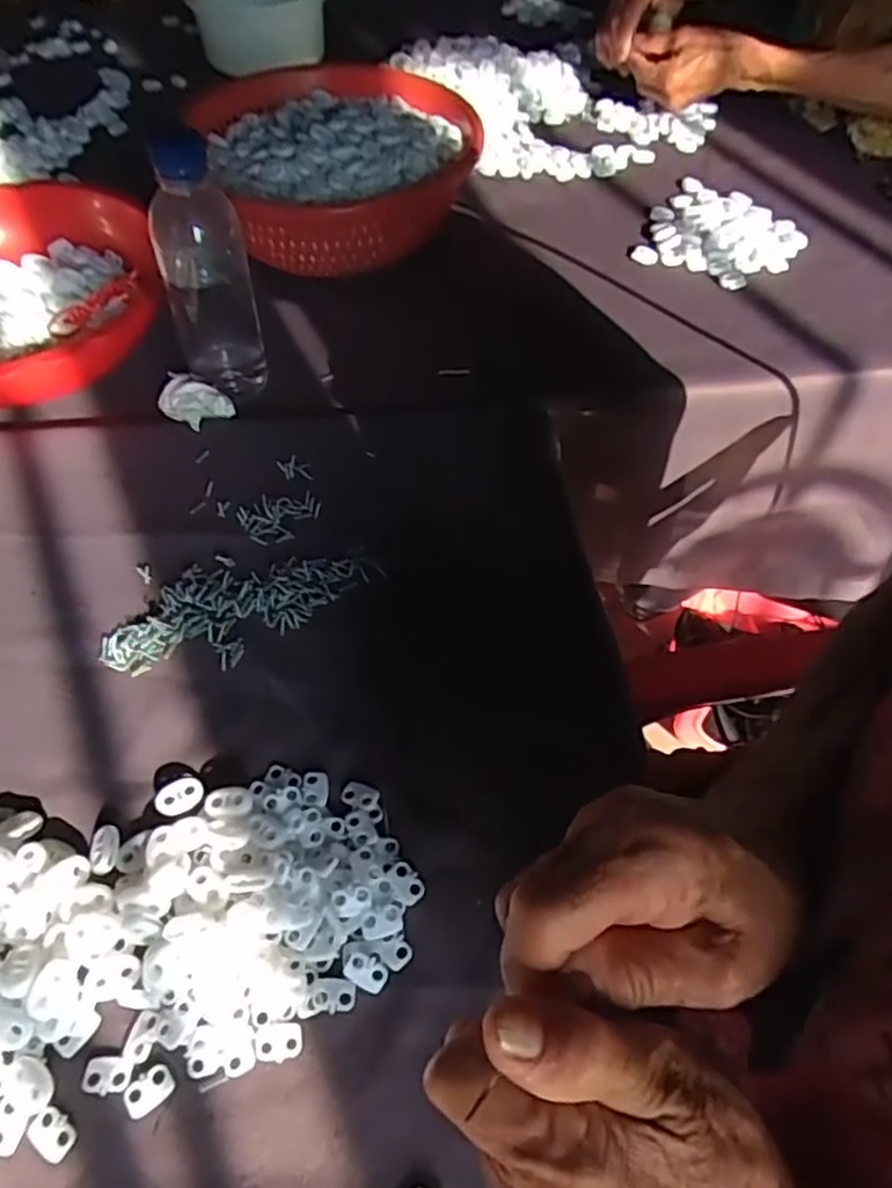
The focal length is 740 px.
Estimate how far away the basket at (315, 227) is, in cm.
65.0
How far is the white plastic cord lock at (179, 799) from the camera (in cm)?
36.7
